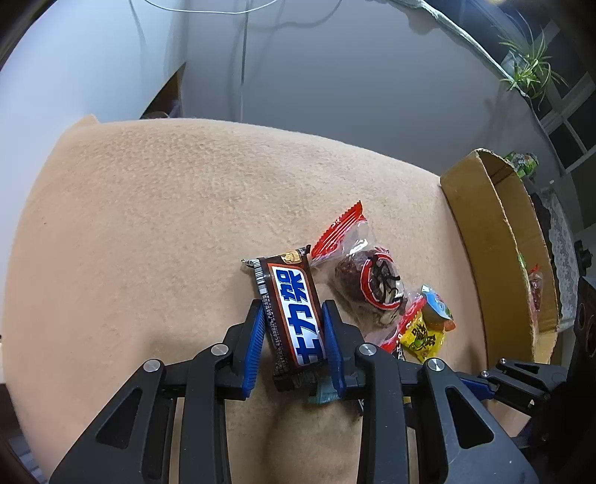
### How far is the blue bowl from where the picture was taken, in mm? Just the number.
not visible

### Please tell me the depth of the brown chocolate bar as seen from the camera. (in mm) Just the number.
113

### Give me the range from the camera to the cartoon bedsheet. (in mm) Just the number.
no cartoon bedsheet in view

